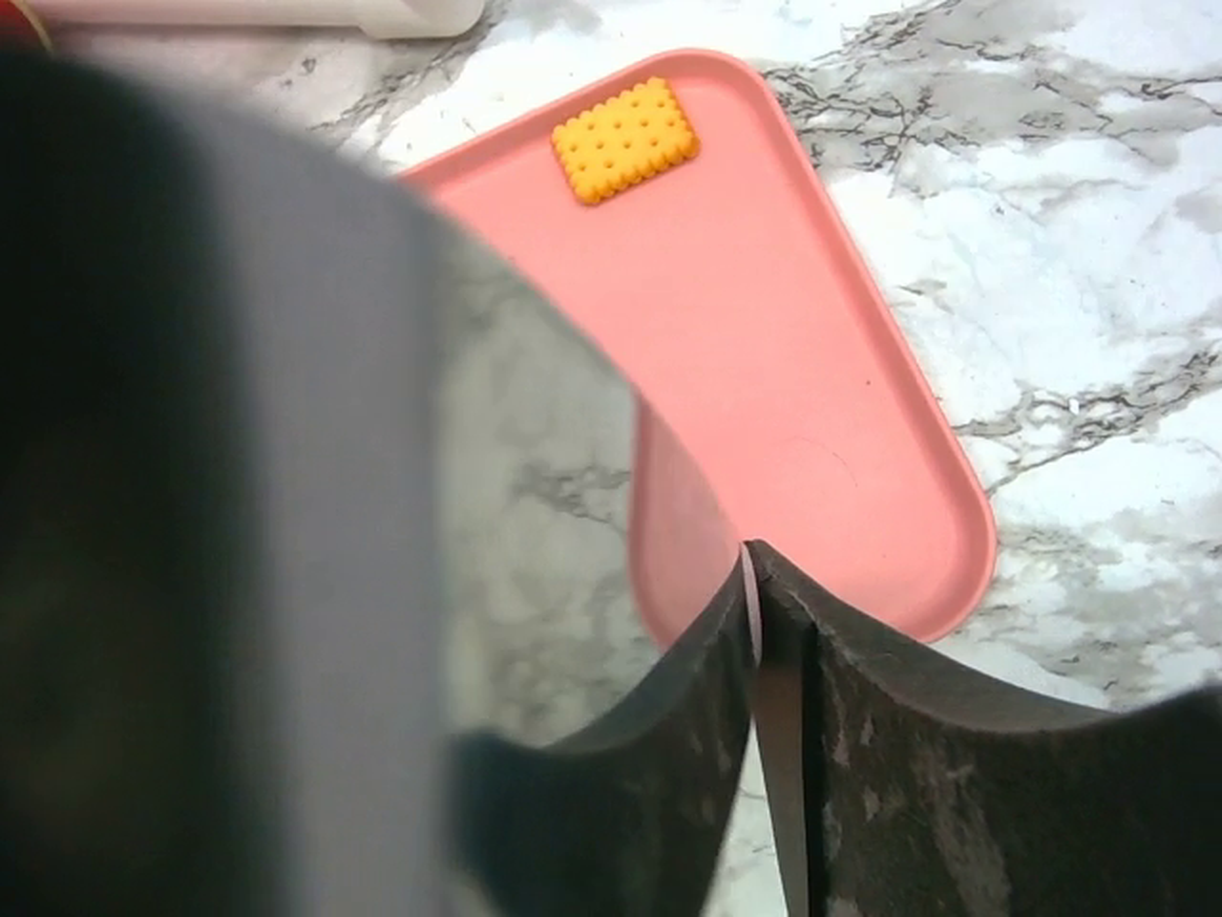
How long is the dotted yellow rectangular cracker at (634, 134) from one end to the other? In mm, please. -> 48 millimetres.
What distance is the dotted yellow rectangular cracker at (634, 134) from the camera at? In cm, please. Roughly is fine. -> 27 centimetres.
